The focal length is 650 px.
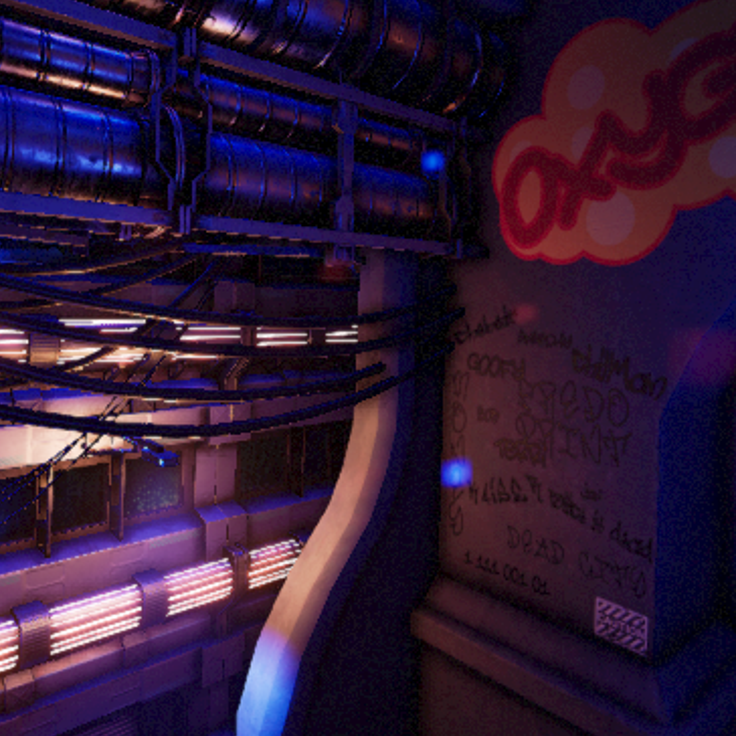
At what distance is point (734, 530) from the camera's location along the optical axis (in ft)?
36.7

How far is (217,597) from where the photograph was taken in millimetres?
13394

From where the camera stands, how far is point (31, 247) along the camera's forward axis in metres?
11.7

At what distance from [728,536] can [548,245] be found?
612 cm

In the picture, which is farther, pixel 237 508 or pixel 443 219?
pixel 237 508

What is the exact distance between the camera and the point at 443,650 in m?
12.4

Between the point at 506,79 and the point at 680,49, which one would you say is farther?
the point at 506,79

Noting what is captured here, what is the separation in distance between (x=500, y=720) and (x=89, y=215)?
34.3 ft

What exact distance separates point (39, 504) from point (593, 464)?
9390 millimetres

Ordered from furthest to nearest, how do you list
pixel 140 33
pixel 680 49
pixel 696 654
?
pixel 696 654 > pixel 680 49 > pixel 140 33

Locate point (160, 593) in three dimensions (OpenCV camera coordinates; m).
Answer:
(-3.55, 3.87, 12.52)

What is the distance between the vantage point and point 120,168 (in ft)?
25.9

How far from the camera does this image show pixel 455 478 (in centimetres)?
1288

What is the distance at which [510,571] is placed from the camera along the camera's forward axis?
12.0 meters

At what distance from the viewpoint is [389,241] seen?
1027 centimetres

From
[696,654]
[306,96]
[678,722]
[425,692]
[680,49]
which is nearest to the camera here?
[680,49]

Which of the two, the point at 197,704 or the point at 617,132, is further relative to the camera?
the point at 197,704

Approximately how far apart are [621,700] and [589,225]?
730 centimetres

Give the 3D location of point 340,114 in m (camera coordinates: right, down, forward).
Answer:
(-0.37, -3.84, 9.44)

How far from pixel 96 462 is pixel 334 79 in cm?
806

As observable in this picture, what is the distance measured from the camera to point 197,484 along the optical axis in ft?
45.4

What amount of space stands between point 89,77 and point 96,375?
18.7ft

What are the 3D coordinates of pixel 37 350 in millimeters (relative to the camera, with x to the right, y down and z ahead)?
(-5013, -361, 10712)
